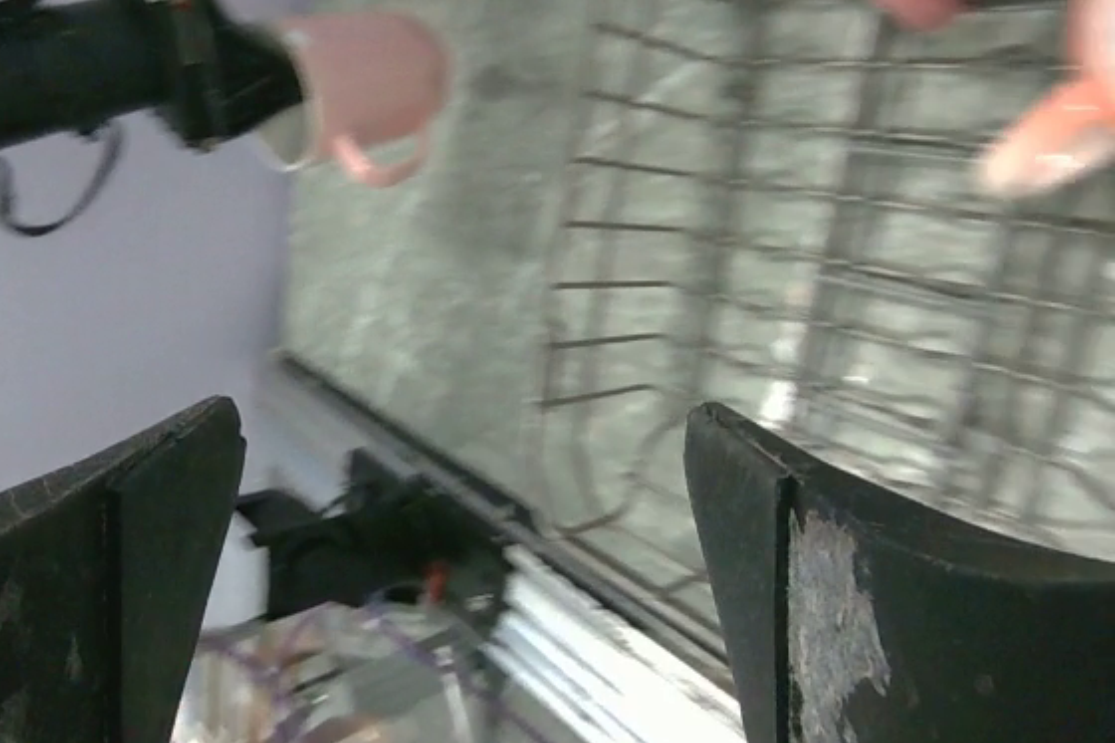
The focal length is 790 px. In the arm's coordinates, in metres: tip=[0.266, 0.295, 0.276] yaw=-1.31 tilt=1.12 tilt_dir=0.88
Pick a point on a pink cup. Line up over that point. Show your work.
Pink cup: pixel (1060, 142)
Going straight down, the gripper lands at: (971, 340)
Error right in the image ≈ 0.046 m
Error up in the image ≈ 0.066 m
Image right, in the arm's axes = (cos(yaw), sin(yaw)) = (cos(-1.31), sin(-1.31)) = (0.258, -0.966)
Image up, in the arm's axes = (-sin(yaw), cos(yaw)) = (0.966, 0.258)
Move = error right · image right + error up · image up = 0.046 · (0.258, -0.966) + 0.066 · (0.966, 0.258) = (0.076, -0.027) m
New position = tip + move = (0.266, 0.295) + (0.076, -0.027) = (0.342, 0.268) m
Distance to move = √(0.076² + (-0.027)²) = 0.081 m
Lined up to begin with (within 0.02 m)? 0.081 ≥ 0.02, so no
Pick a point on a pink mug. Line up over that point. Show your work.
Pink mug: pixel (373, 68)
Going straight down, the gripper lands at: (971, 340)
Error right in the image ≈ -0.262 m
Error up in the image ≈ 0.137 m
Image right, in the arm's axes = (cos(yaw), sin(yaw)) = (cos(-1.31), sin(-1.31)) = (0.258, -0.966)
Image up, in the arm's axes = (-sin(yaw), cos(yaw)) = (0.966, 0.258)
Move = error right · image right + error up · image up = -0.262 · (0.258, -0.966) + 0.137 · (0.966, 0.258) = (0.065, 0.288) m
New position = tip + move = (0.266, 0.295) + (0.065, 0.288) = (0.331, 0.583) m
Distance to move = √(0.065² + 0.288²) = 0.295 m
Lined up to begin with (within 0.02 m)? 0.295 ≥ 0.02, so no
